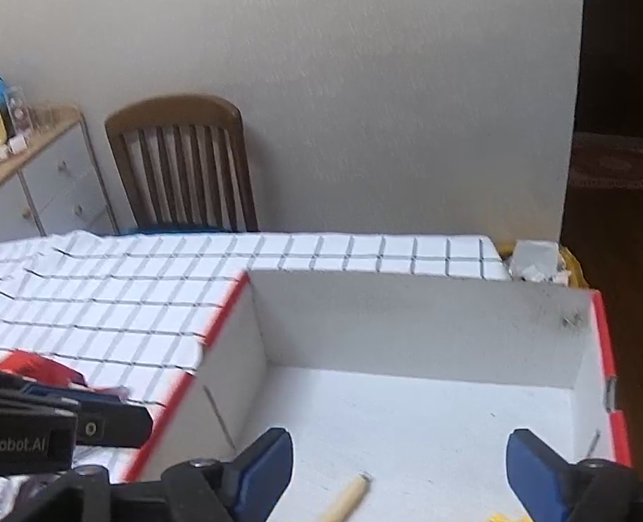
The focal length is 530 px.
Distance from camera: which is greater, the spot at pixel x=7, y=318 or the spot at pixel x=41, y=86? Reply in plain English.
Of the spot at pixel x=7, y=318 and the spot at pixel x=41, y=86, the one with the larger depth is the spot at pixel x=41, y=86.
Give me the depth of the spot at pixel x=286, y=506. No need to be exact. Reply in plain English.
As far as I can tell, the spot at pixel x=286, y=506 is 353 millimetres from the camera.
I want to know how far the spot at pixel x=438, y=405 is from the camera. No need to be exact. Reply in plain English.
The spot at pixel x=438, y=405 appears at a camera distance of 409 millimetres.
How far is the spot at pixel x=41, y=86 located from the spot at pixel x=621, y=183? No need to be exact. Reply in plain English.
The spot at pixel x=41, y=86 and the spot at pixel x=621, y=183 are 2429 millimetres apart.
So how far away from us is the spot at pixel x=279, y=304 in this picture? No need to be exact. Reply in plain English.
The spot at pixel x=279, y=304 is at a depth of 431 millimetres.
